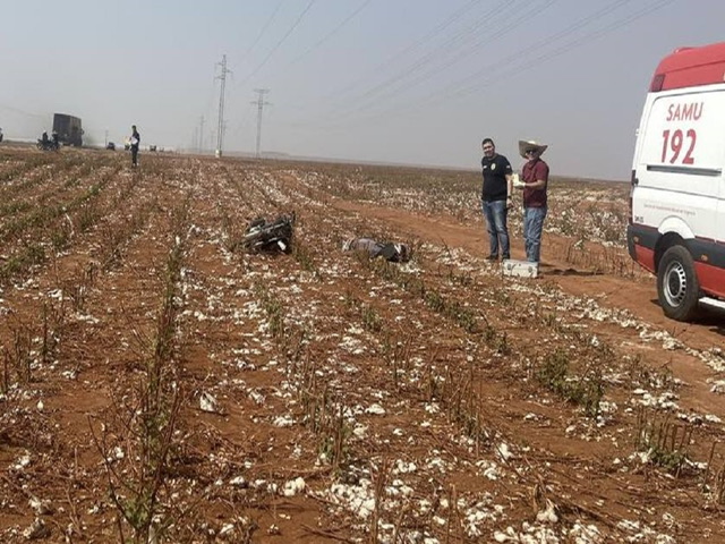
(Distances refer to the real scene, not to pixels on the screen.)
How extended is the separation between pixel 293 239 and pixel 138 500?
10406mm

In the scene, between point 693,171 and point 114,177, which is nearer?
point 693,171

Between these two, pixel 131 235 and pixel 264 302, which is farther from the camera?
pixel 131 235

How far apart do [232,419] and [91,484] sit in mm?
1303

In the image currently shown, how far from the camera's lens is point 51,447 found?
178 inches

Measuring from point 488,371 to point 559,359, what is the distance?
0.67 metres

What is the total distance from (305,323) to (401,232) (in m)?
10.0

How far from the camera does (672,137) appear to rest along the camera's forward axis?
915 cm

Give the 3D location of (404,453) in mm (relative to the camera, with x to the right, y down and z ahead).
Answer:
(295, 1263, 4785)

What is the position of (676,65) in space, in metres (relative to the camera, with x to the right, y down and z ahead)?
(4.27, -2.81, 9.35)

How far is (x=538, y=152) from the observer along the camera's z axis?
40.8ft

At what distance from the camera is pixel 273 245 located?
1294cm

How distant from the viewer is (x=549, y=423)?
5520 mm

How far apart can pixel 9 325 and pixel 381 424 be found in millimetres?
4169

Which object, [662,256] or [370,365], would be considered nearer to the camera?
[370,365]

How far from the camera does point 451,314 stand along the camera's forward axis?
869 cm

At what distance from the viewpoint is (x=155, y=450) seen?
4.17m

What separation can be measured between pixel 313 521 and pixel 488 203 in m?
10.1

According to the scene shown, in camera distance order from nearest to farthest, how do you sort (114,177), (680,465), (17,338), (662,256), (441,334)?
(680,465)
(17,338)
(441,334)
(662,256)
(114,177)

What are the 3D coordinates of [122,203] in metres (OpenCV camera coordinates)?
(-6.73, -1.92, 19.34)

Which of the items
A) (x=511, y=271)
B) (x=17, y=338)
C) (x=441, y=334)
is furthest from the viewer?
(x=511, y=271)

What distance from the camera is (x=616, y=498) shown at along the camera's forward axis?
4352mm

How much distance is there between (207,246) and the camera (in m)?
13.1
